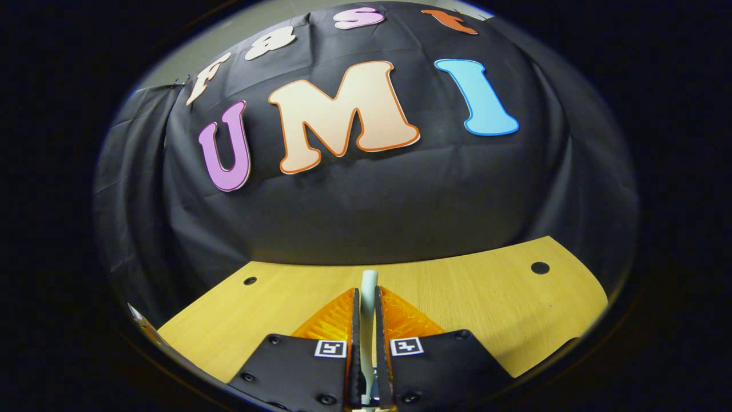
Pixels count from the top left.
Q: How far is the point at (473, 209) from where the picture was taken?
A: 396 millimetres
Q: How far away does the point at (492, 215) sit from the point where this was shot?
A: 390 millimetres
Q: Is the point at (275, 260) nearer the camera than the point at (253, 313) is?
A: nope
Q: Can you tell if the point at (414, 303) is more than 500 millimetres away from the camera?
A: nope
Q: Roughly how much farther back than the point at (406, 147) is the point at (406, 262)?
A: 93 millimetres
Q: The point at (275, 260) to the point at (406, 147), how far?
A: 571 millimetres
